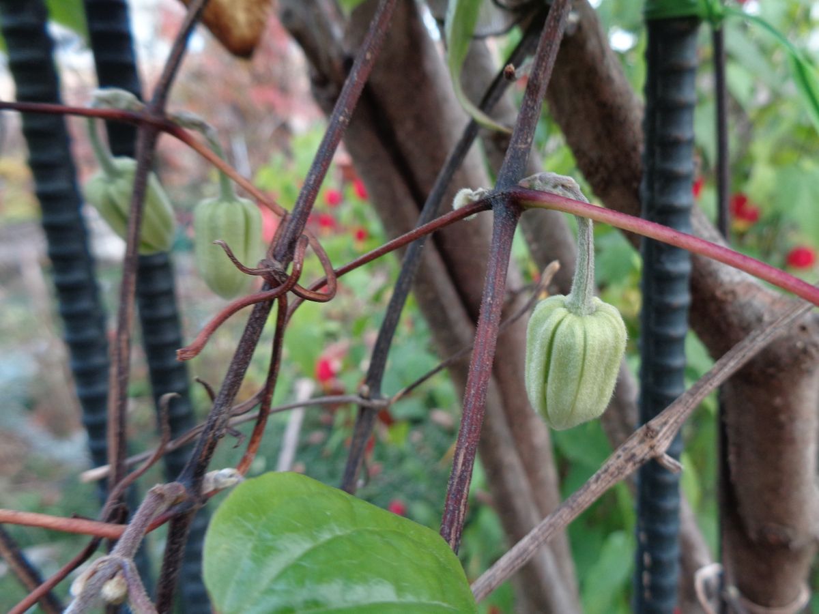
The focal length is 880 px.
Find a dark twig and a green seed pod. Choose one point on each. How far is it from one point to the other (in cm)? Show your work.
Dark twig: pixel (413, 263), depth ≈ 17.2 cm
Green seed pod: pixel (573, 335), depth ≈ 14.1 cm
Offset across the image ≈ 2.8 cm
Depth offset = 17.2 − 14.1 = 3.1 cm
Distance = √(offset across the image² + depth offset²) = √(2.8² + 3.1²) = 4.2 cm
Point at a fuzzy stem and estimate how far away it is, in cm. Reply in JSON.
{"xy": [583, 271], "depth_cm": 13.8}
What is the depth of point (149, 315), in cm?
23.7
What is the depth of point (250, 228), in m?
0.189
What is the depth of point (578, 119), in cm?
19.4
